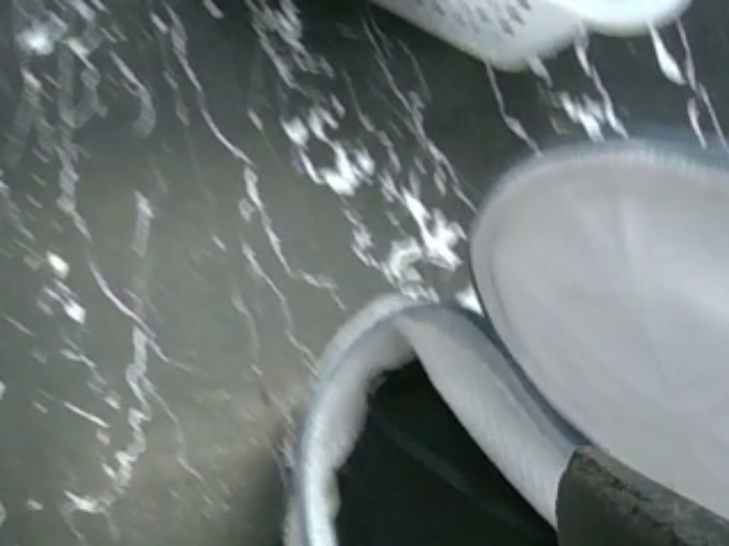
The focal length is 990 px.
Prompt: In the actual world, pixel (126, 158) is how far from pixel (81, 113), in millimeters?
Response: 30mm

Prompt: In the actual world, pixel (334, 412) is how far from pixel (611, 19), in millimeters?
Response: 185mm

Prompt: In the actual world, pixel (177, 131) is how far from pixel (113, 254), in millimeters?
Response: 66mm

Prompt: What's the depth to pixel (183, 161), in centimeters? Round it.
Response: 44cm

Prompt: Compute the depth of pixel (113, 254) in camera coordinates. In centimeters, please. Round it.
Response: 42cm

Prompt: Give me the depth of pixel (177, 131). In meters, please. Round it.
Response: 0.44m

